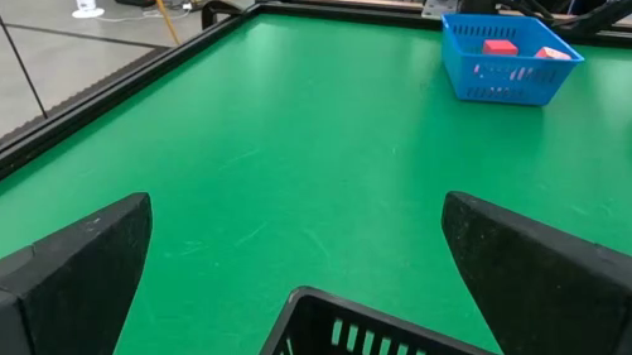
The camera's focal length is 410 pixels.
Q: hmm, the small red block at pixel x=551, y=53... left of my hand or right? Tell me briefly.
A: In this image, the small red block at pixel x=551, y=53 sits on the gripper's right.
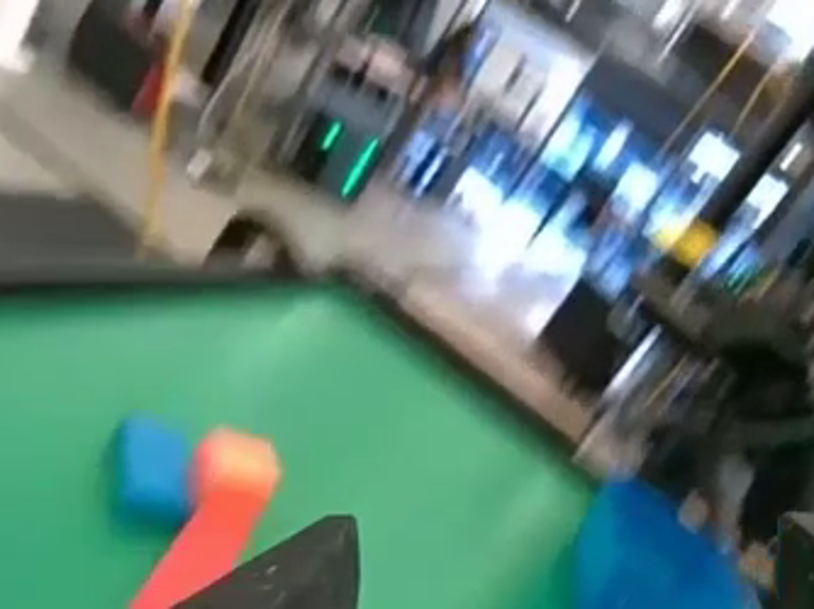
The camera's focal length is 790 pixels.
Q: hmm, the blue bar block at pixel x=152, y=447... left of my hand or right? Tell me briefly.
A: In this image, the blue bar block at pixel x=152, y=447 sits on the gripper's left.
